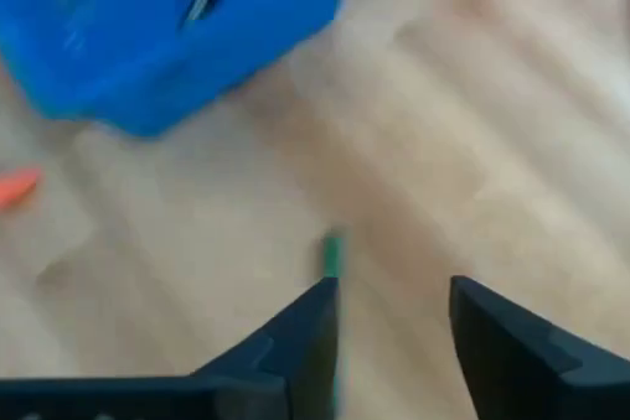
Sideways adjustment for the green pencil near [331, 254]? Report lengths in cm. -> 2.4cm to the left.
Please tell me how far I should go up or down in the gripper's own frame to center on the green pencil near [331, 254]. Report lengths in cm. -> Move 2.4cm down.
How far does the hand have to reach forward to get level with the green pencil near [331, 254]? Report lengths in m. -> About 0.076m, forward only.
